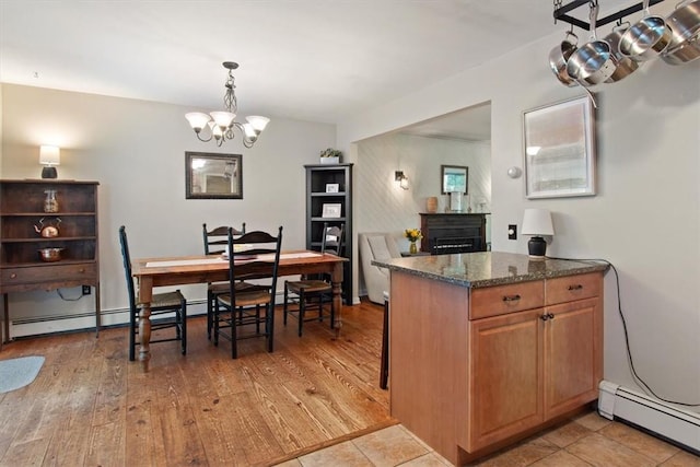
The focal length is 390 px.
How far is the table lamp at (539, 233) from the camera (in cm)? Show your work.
Edges: (537, 208), (537, 258)
True size ≈ 32.6 cm
Size in pixels = 258 - 208 = 50 px
Depth = focal length × true size / size in pixels = 390 × 32.6 / 50 = 254.3 cm
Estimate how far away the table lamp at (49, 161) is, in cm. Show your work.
Edges: (49, 145), (49, 179)
True size ≈ 32.7 cm
Size in pixels = 179 - 145 = 34 px
Depth = focal length × true size / size in pixels = 390 × 32.7 / 34 = 375.1 cm
